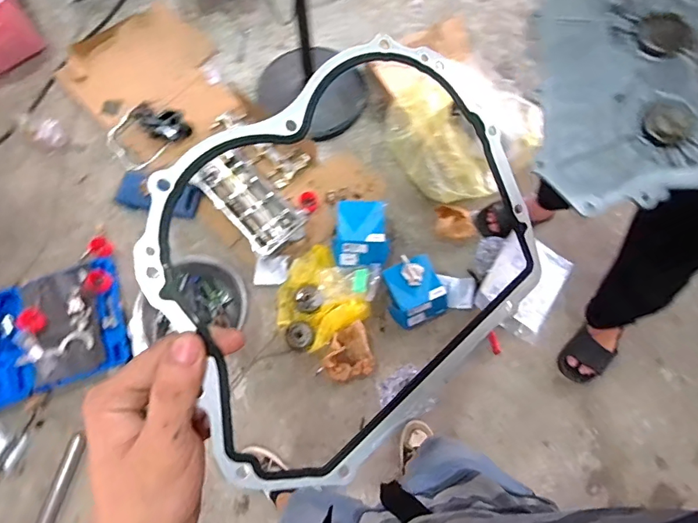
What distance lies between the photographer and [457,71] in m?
1.85

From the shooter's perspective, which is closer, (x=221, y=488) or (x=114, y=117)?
(x=221, y=488)

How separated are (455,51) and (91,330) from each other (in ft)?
6.18

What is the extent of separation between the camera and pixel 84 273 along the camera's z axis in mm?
1576

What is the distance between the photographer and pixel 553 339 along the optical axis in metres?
1.60

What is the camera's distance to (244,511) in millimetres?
1380

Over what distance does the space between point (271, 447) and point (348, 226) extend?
2.612 feet

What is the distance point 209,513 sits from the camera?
1.36 metres

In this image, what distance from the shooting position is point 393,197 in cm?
175.0

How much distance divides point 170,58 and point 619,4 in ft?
6.58

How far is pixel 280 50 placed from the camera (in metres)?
2.02

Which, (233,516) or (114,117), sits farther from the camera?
(114,117)

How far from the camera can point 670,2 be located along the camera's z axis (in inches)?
18.54

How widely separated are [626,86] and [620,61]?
27mm

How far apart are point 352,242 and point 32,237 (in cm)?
124.9

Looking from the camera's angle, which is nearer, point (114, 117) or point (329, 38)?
point (114, 117)

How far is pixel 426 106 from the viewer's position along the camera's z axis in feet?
5.83

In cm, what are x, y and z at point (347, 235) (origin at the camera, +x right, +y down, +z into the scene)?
(-0.7, -9.4, 159.0)

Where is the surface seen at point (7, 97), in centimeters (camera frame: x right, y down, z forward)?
(-157.3, -75.7, 196.7)

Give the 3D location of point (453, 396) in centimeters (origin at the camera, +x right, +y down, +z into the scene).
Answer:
(34.2, 44.4, 146.3)

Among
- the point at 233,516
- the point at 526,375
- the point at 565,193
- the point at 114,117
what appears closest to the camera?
the point at 565,193

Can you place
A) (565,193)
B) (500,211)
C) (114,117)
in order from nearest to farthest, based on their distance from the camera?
1. (565,193)
2. (500,211)
3. (114,117)

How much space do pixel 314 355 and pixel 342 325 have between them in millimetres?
162
